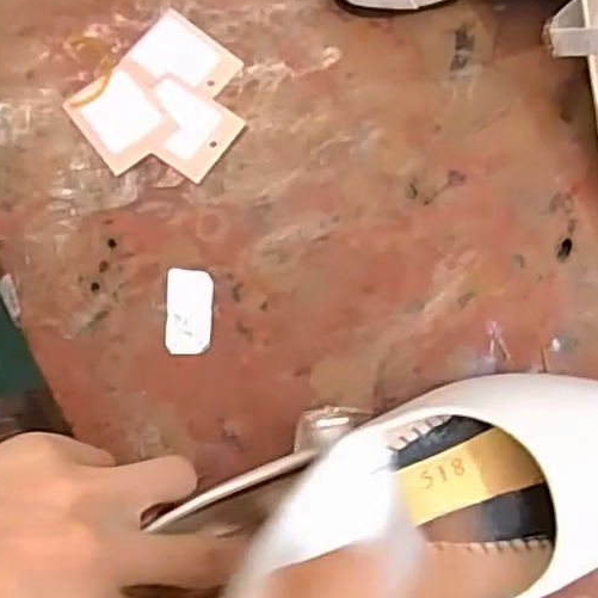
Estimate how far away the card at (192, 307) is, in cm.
34.9
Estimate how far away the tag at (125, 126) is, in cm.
36.5
